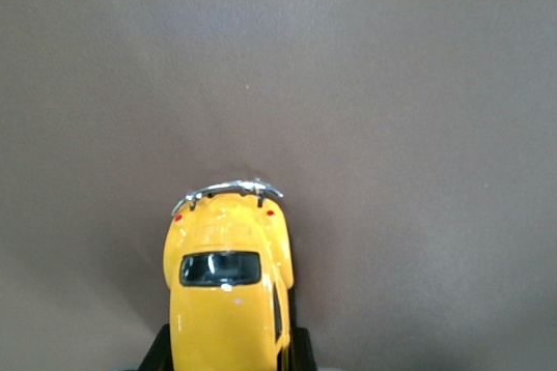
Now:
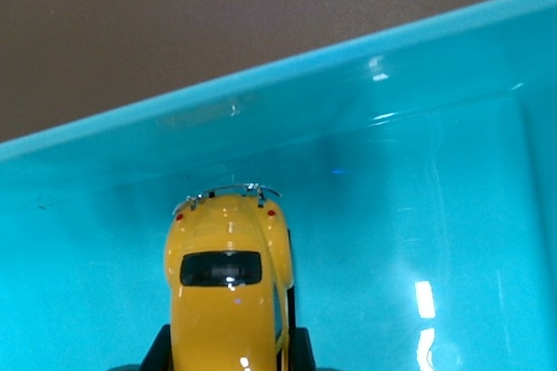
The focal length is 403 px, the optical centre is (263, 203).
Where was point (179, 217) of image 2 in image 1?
moved
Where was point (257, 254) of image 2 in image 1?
moved
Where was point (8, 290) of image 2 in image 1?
out of view
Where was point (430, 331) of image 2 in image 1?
out of view
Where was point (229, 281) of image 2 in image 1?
moved
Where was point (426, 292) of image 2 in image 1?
out of view
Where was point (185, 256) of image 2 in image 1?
moved
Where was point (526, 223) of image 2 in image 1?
out of view
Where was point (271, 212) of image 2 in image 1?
moved
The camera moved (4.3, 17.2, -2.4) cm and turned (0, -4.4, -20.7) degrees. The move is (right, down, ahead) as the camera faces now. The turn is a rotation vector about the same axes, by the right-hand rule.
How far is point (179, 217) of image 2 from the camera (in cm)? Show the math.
In image 1: it moved, so can't triangulate
Estimated depth ~ 14.6 cm
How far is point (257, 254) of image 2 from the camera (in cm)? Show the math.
In image 1: it moved, so can't triangulate
Estimated depth ~ 13.3 cm
